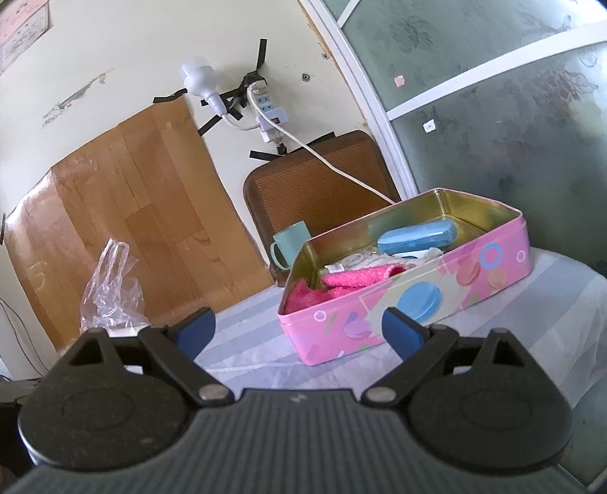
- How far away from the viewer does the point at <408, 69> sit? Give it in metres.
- As far as I can tell, the point at <408, 69> is 0.469 m from the camera.
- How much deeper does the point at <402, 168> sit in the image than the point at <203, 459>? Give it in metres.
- Along the optical axis, the point at <402, 168> is offset behind the point at <203, 459> by 0.653 m.
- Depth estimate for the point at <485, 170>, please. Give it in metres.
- The point at <485, 170> has a depth from the camera of 0.422 m.
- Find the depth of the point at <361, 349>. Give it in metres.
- The point at <361, 349> appears at a camera distance of 0.287 m.
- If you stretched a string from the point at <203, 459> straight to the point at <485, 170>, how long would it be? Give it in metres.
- Between the point at <203, 459> and the point at <485, 170>, the distance is 0.556 m.
